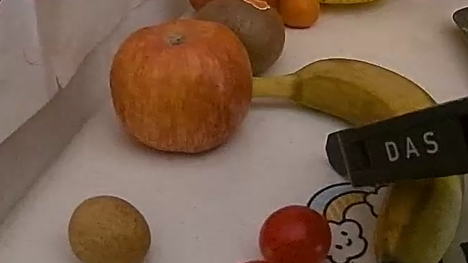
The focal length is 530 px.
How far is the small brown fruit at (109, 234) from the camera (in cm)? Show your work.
Actual size: about 2.9 cm
Edges: (68, 224), (150, 245)
Apparent size = sqrt((150 - 68)^2 + (245 - 224)^2) = 85 px
Depth = focal length * actual size / apparent size = 530 * 2.9 / 85 = 18.1 cm
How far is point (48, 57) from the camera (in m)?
0.21
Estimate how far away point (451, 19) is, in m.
0.41
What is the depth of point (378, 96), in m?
0.24
